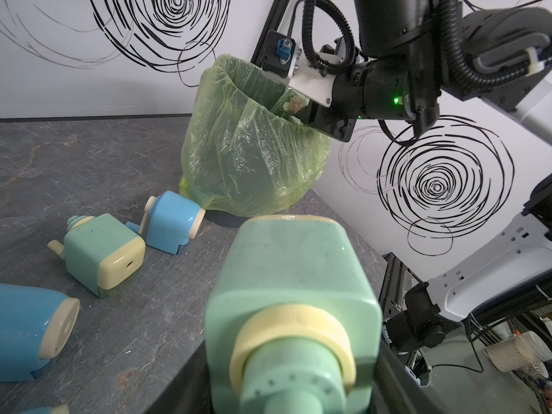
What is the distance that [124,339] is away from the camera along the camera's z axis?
0.957ft

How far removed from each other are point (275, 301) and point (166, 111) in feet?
2.401

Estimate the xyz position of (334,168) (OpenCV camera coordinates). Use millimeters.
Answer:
(197, -119, 767)

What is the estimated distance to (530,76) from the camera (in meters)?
0.180

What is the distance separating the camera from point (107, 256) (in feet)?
0.881

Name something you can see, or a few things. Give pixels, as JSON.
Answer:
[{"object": "large blue sharpener", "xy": [7, 329]}, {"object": "mint-green sharpener", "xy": [294, 272]}]

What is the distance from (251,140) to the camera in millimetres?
315

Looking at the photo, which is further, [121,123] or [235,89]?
[121,123]

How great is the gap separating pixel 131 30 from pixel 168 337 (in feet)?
1.797

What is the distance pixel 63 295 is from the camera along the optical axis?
9.11 inches

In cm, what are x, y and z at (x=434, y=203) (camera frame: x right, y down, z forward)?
(46.0, -0.9, 64.1)

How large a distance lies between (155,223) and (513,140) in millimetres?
779

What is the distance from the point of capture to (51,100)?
46.8 cm

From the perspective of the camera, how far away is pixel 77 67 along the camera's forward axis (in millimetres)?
465

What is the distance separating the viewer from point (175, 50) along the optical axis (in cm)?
58.1

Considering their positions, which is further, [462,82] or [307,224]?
[462,82]

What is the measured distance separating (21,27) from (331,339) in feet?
1.950

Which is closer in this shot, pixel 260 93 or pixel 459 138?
pixel 260 93
